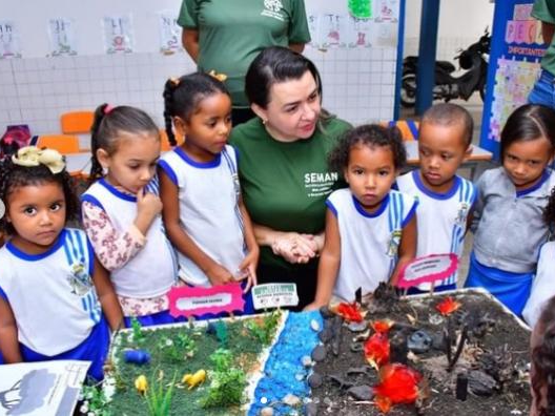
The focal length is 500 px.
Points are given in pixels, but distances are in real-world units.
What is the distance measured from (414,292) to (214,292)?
0.85 m

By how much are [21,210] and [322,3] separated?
12.7ft

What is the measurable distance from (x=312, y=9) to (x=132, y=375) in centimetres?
417

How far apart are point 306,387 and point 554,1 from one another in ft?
6.57

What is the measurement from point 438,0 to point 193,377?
8.29 m

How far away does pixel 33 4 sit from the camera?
179 inches

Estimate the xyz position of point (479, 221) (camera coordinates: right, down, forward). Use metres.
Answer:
(0.86, 0.06, 2.13)

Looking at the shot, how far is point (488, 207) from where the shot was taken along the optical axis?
2085 millimetres

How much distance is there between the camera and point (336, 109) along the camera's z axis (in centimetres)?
515

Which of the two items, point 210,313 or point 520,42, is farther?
point 520,42

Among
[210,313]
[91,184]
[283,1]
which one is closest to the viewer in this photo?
[210,313]

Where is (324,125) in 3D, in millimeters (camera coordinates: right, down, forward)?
(194, -342, 2081)

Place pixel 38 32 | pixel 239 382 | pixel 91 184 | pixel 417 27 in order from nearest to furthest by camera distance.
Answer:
pixel 239 382, pixel 91 184, pixel 38 32, pixel 417 27

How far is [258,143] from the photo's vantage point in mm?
2042

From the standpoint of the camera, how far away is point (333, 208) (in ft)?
6.18

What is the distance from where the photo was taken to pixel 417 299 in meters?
1.63

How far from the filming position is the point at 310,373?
4.27 feet

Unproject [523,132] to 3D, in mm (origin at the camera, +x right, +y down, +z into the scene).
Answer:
(936, -285, 1898)

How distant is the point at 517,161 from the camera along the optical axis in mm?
1934

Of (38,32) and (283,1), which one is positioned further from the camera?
(38,32)

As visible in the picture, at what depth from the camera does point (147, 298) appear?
183 cm

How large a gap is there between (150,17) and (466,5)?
7.74 m

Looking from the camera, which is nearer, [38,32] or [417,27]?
[38,32]
